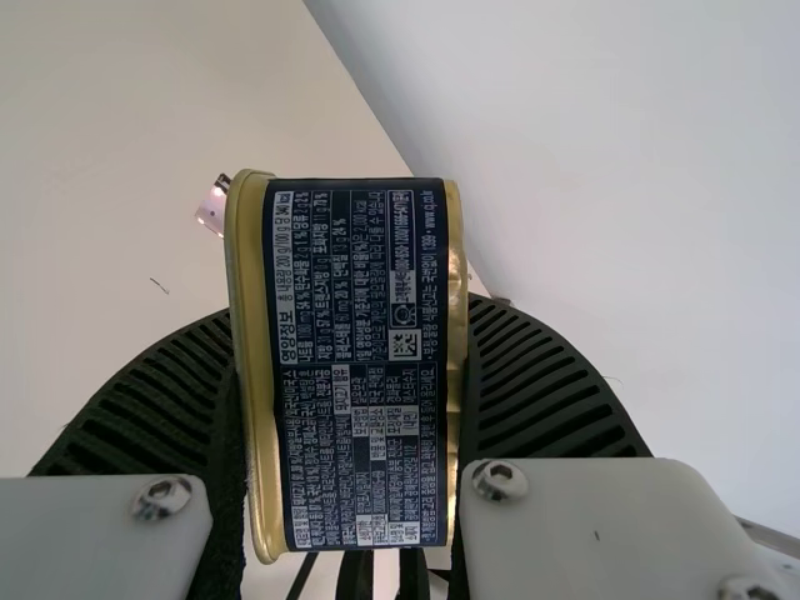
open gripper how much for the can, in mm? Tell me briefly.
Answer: Around 47 mm, I'd say.
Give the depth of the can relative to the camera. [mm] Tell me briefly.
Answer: About 101 mm.
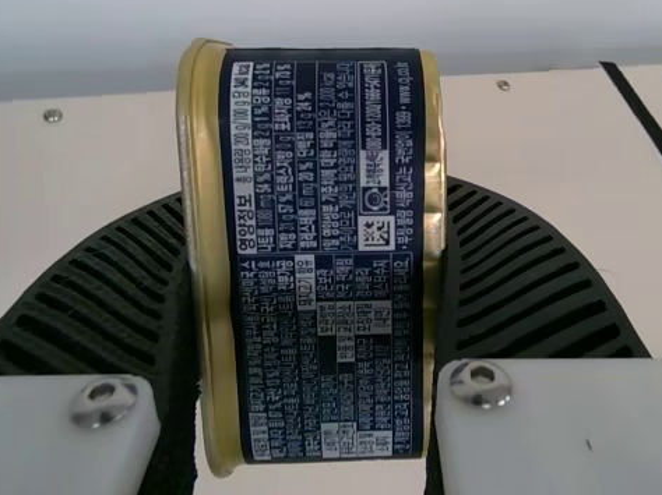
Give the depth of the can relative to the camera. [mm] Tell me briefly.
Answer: About 100 mm.
